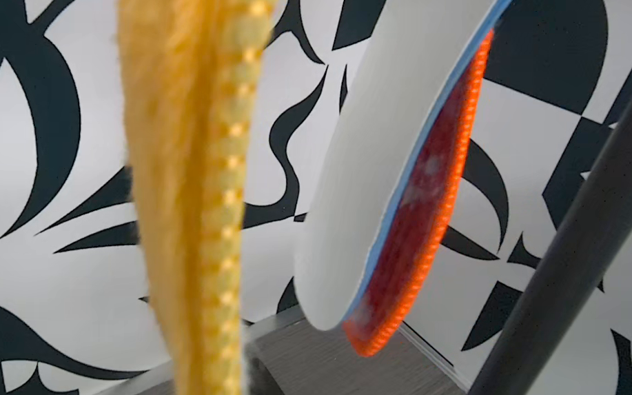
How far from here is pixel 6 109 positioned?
0.275 m

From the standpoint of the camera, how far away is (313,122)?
1.648ft

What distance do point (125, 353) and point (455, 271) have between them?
1.334 ft

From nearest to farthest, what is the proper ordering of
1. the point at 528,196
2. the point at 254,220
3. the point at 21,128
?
the point at 21,128, the point at 254,220, the point at 528,196

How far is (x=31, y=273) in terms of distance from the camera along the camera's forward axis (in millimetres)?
339

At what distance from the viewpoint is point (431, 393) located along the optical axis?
55.5 cm

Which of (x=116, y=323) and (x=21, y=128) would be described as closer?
(x=21, y=128)

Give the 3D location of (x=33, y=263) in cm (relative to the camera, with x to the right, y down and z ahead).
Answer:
(-22.9, 5.1, 33.7)

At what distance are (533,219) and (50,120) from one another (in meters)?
0.488

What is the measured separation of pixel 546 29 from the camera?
0.511 metres

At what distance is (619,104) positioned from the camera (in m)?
0.485

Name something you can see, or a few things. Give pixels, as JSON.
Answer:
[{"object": "fuzzy orange insole", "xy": [199, 77]}, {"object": "white insole", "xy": [421, 77]}]

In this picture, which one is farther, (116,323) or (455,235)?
(455,235)

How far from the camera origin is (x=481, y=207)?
1.930 ft

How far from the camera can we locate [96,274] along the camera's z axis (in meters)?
0.385

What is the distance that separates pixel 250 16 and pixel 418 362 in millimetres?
585

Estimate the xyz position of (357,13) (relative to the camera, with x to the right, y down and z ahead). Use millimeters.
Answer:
(35, -169, 470)

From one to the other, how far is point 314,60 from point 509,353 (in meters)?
0.301
